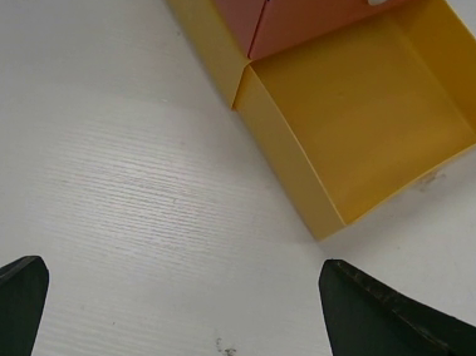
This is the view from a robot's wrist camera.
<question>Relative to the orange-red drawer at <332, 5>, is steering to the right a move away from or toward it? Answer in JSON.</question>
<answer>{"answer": "toward"}</answer>
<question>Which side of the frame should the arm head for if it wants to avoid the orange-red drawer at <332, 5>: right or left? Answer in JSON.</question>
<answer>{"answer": "left"}</answer>
